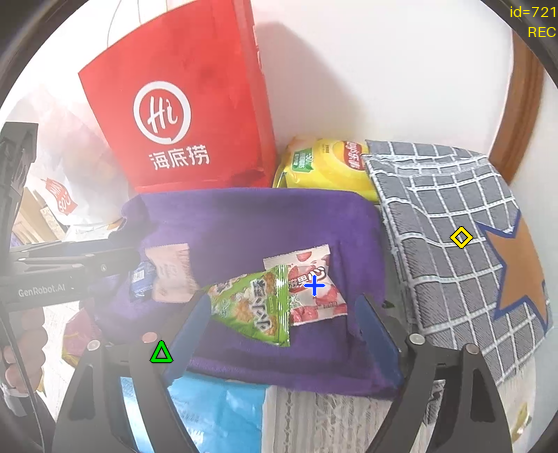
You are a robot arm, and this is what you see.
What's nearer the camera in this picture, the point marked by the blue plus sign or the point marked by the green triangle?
The point marked by the green triangle is in front.
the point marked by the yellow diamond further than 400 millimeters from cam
Nope.
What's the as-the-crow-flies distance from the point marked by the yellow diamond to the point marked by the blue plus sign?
Around 193 millimeters, point to point.
